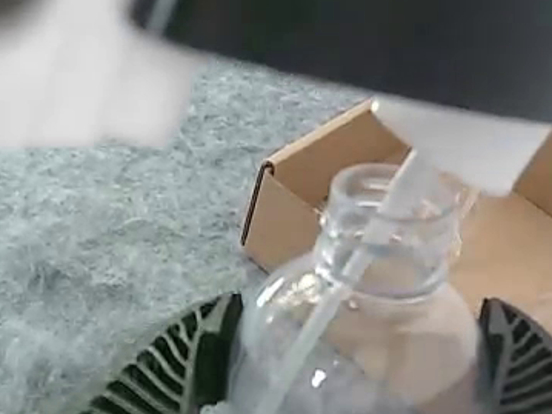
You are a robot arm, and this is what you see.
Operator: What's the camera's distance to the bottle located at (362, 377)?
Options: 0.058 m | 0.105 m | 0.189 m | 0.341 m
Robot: 0.105 m
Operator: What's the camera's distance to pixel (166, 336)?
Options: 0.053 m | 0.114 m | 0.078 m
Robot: 0.114 m
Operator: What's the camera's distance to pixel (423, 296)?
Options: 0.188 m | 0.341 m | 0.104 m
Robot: 0.104 m
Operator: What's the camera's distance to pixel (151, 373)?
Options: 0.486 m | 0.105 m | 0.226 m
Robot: 0.105 m
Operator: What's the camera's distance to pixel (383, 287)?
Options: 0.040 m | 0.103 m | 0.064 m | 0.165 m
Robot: 0.103 m
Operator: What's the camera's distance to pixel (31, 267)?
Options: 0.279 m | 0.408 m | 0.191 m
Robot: 0.279 m
